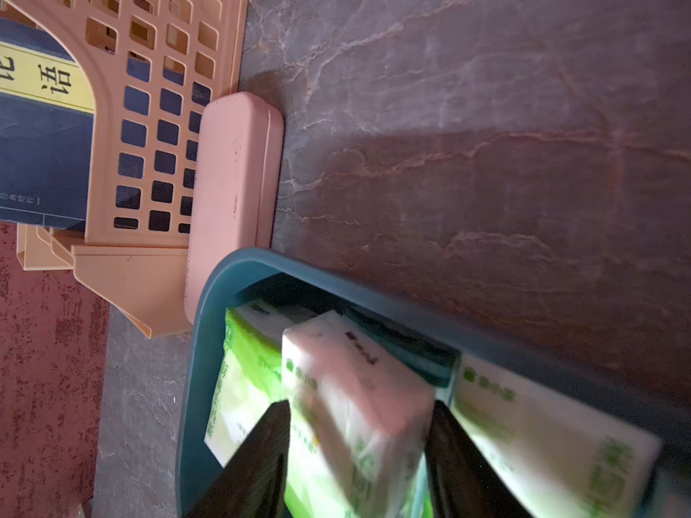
(1) what's the in-plane offset to the green tissue packet @ (347, 367) from the tool tip's line
Solution: The horizontal and vertical correction to target the green tissue packet @ (347, 367) is 0.1 inches to the left and 0.6 inches up.
(2) Report the depth value at the green tissue packet @ (347, 367).
Solution: The green tissue packet @ (347, 367) lies at roughly 3.7 inches from the camera.
